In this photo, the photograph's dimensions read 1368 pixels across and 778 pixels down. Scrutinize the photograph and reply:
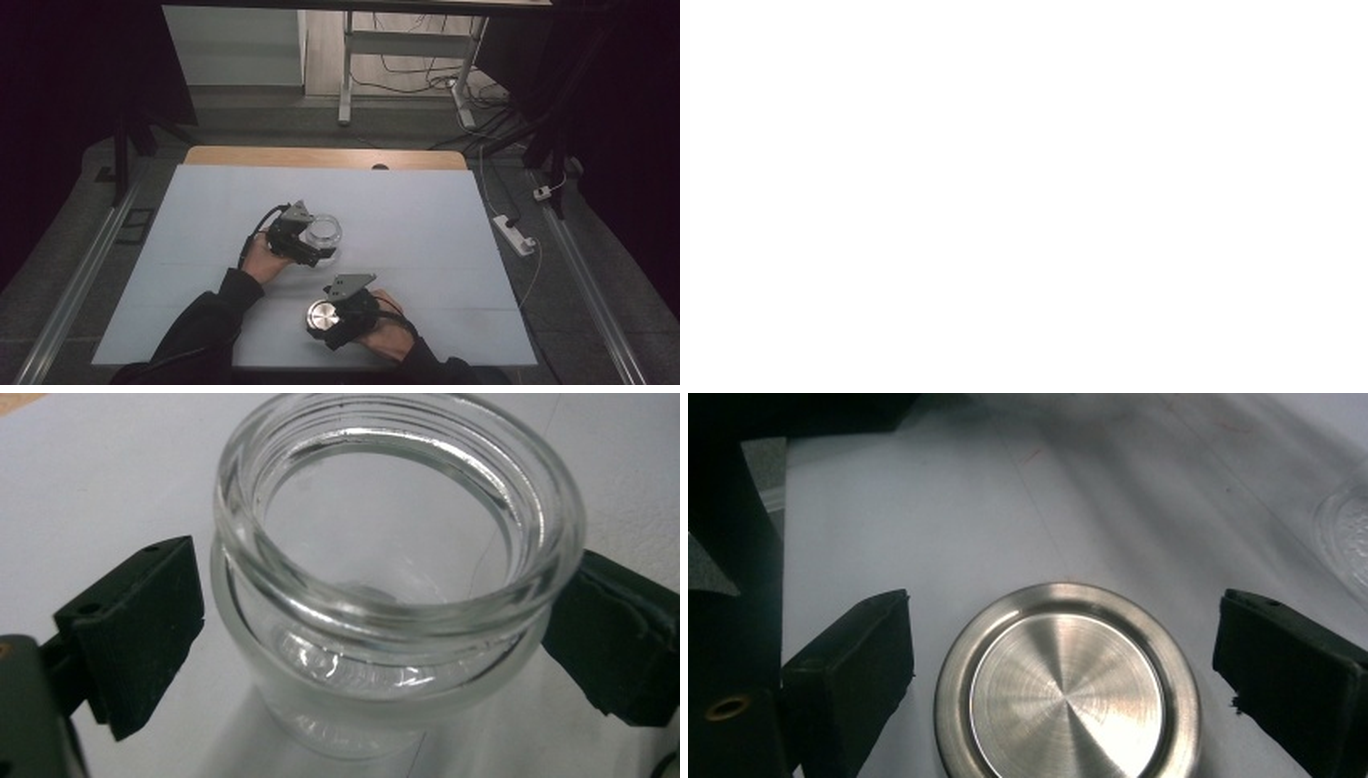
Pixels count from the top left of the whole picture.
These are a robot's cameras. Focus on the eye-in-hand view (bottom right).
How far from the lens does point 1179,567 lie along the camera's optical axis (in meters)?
0.142

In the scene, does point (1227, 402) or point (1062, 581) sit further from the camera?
point (1227, 402)

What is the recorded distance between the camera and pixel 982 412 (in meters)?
0.201

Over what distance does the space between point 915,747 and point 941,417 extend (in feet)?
0.546

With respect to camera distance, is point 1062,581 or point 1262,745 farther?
point 1062,581

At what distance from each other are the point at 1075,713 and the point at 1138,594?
0.187 ft

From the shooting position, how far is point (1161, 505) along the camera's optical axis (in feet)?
0.524

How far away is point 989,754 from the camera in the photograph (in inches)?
3.66

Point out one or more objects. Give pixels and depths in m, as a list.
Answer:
- metal lid [1066, 694]: 0.100 m

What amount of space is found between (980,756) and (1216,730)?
7.1cm

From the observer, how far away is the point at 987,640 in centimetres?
10.9

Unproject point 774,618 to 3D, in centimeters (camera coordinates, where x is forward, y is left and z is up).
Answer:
(14.0, 9.7, -1.3)

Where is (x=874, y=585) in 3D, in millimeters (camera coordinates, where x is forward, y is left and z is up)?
(144, 60, 0)

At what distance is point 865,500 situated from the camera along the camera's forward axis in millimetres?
168

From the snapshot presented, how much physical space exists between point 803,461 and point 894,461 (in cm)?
4.7

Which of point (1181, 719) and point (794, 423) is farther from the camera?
point (794, 423)

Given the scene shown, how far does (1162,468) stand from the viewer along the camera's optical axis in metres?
0.172

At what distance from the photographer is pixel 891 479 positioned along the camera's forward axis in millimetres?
175
